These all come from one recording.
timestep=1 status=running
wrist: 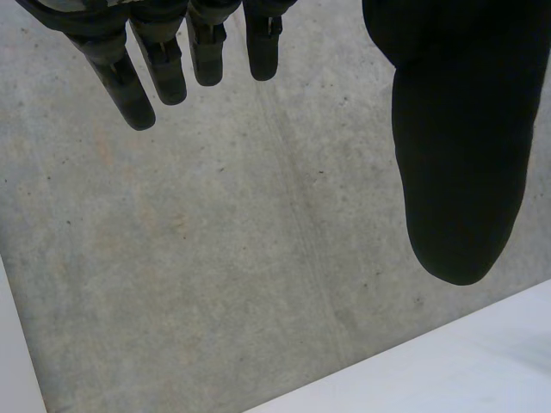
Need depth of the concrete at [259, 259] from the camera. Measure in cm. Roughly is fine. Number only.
72
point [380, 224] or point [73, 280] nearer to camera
point [73, 280]
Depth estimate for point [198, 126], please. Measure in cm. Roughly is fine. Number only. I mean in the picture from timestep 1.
71
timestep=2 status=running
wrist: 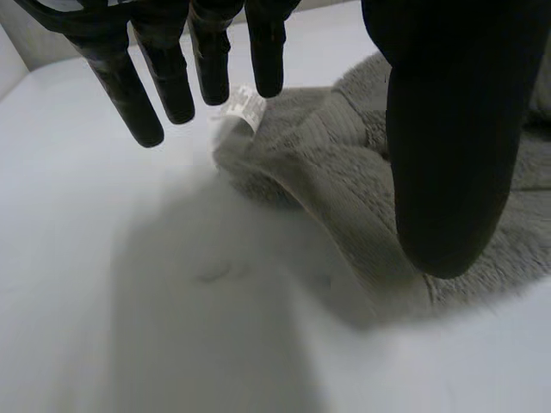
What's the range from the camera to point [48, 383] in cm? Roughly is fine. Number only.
14
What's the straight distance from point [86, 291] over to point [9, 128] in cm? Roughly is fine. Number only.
32
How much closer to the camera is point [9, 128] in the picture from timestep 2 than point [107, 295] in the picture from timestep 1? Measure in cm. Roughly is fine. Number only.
27
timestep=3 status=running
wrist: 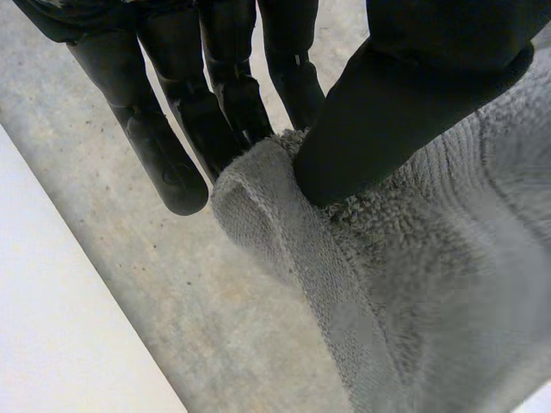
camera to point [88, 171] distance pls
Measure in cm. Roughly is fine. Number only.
65
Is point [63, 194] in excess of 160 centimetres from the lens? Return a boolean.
False
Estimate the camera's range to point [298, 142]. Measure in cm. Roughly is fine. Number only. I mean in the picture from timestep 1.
75
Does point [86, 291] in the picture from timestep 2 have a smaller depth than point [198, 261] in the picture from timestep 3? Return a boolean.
True
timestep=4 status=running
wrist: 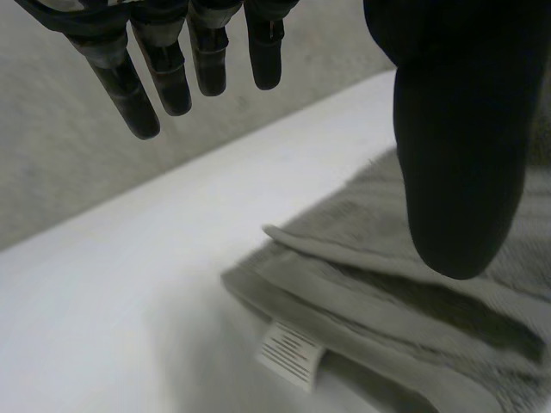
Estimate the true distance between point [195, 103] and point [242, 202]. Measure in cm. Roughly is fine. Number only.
30
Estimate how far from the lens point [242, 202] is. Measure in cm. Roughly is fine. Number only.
50
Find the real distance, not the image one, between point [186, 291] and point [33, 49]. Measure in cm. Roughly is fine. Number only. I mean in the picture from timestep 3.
62
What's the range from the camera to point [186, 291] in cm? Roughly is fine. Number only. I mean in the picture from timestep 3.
59
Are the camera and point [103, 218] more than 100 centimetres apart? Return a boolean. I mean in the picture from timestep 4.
False
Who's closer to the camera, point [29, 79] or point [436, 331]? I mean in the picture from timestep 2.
point [436, 331]
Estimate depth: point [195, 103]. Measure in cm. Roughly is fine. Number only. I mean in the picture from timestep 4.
69
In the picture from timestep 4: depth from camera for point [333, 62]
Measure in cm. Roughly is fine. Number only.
84
